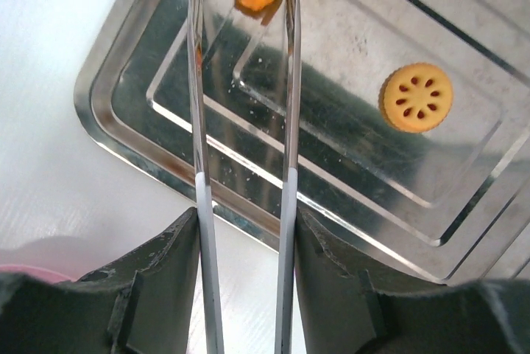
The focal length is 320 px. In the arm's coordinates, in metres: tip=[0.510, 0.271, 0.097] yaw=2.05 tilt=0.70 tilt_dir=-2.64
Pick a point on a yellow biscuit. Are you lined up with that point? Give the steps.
Yellow biscuit: pixel (416, 99)
Going straight down, the gripper lands at: (250, 178)
Error right in the picture ~ 0.110 m
Error up in the picture ~ 0.056 m
Picture right, in the arm's axes = (cos(yaw), sin(yaw)) = (cos(2.05), sin(2.05)) = (-0.461, 0.887)
Picture up, in the arm's axes = (-sin(yaw), cos(yaw)) = (-0.887, -0.461)
Move = error right * picture right + error up * picture up = 0.110 * (-0.461, 0.887) + 0.056 * (-0.887, -0.461) = (-0.100, 0.072) m
Target = tip + move = (0.510, 0.271) + (-0.100, 0.072) = (0.410, 0.343) m
Length of the move = sqrt((-0.100)**2 + 0.072**2) = 0.123 m
Lined up (within 0.02 m)? 0.123 >= 0.02, so no
